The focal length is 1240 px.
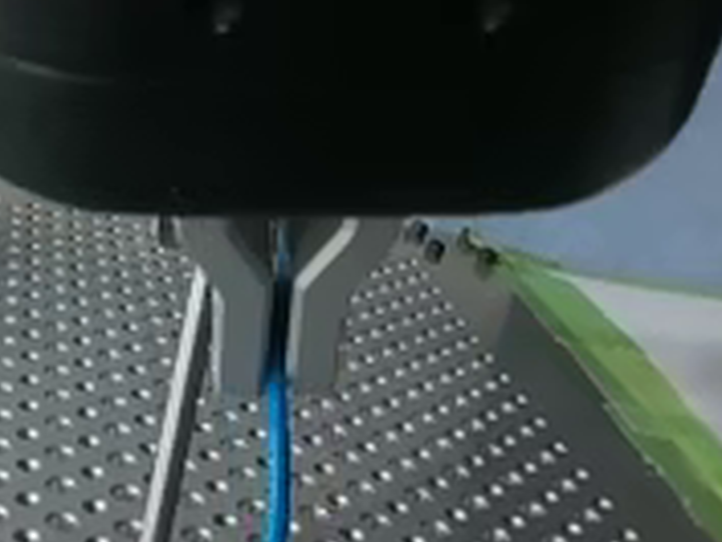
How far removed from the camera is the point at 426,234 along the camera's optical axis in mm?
713

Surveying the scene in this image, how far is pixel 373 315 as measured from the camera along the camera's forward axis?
570 mm

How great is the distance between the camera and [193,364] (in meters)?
0.288

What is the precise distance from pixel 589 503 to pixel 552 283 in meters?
0.255

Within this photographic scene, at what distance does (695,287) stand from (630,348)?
164mm

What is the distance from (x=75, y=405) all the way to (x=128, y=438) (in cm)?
2.5

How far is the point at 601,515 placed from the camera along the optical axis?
436 millimetres

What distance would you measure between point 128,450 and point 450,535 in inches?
4.16

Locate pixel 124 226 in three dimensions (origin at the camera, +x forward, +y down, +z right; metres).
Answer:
(0.607, -0.023, -0.117)

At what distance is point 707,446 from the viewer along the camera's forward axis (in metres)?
0.519

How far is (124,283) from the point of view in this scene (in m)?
0.535

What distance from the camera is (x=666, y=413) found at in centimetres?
54.5

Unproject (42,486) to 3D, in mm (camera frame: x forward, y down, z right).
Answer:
(358, 64, -94)

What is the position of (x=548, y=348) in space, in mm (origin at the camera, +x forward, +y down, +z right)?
(588, 36, 85)

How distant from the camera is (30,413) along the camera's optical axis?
1.311 ft

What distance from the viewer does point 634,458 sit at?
491 millimetres
